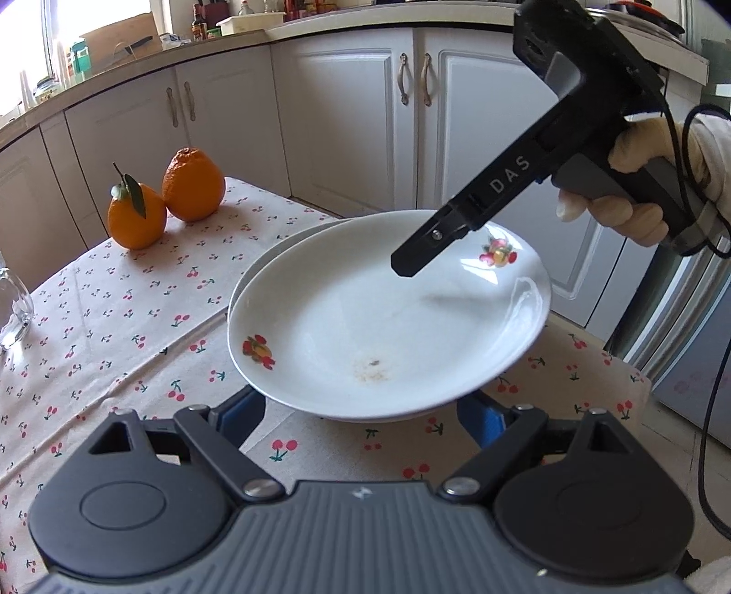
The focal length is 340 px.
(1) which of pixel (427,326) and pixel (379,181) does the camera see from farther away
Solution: Pixel (379,181).
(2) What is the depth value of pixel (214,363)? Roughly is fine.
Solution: 0.22 metres.
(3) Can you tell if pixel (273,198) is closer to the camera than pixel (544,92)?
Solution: Yep.
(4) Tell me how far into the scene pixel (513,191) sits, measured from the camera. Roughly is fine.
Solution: 0.13 metres.
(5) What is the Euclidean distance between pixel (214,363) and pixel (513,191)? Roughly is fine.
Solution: 0.21 metres.
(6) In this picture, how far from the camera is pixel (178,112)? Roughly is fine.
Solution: 0.86 metres.
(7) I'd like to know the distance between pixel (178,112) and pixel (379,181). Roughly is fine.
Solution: 0.71 metres.
